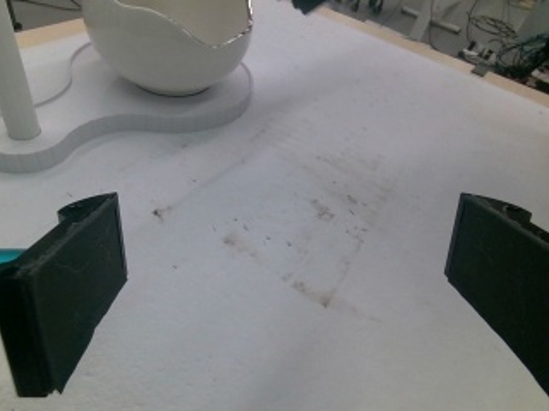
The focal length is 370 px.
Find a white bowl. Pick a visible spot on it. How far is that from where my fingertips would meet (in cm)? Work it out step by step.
Where the fingertips would meet: at (286, 226), depth ≈ 11.2 cm
White bowl: at (172, 43), depth ≈ 26.7 cm
Ahead = object depth - fingertip depth = 26.7 - 11.2 = 15.5 cm
Right of the fingertips ≈ -6.7 cm
Down from the fingertips ≈ -12.3 cm
Total distance = √(ahead² + right² + down²) = √(15.5² + (-6.7)² + (-12.3)²) = 20.9 cm
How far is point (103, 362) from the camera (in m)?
0.17
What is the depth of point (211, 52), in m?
0.28
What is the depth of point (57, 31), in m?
0.40
